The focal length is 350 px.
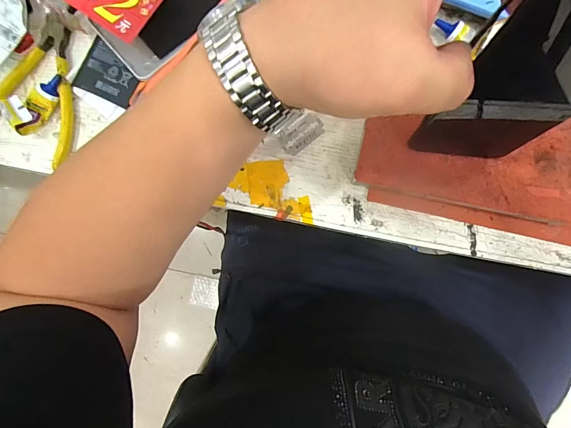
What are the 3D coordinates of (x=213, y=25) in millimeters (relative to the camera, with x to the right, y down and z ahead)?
(-35, -91, 174)

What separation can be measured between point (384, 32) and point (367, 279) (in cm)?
39.4

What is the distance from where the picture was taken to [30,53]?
1.056ft

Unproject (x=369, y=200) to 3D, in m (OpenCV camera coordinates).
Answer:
(0.074, -0.011, 0.312)

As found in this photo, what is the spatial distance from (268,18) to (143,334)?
3.341 ft

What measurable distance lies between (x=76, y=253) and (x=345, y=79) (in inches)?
7.27

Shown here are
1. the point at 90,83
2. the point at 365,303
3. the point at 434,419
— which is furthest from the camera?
the point at 365,303

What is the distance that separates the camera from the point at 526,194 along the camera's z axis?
276mm

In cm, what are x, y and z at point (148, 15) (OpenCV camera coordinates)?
(-11.2, -16.2, 29.3)

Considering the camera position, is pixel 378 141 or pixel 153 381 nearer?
pixel 378 141

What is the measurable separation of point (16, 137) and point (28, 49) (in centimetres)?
8.1

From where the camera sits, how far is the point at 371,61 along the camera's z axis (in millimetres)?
144

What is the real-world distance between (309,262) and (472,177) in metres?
0.259

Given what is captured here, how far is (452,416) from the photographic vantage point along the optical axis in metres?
0.227

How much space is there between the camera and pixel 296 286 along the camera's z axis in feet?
1.535

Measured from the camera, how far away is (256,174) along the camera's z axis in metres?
0.318

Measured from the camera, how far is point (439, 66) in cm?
15.1

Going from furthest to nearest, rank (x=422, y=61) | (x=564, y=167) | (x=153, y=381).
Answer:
(x=153, y=381)
(x=564, y=167)
(x=422, y=61)

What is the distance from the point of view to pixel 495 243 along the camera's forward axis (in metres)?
0.306

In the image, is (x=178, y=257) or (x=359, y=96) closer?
(x=359, y=96)

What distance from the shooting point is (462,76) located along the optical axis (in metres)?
0.158

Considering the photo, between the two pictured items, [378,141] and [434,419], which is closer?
[434,419]

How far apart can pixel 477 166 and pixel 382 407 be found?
19.4 cm
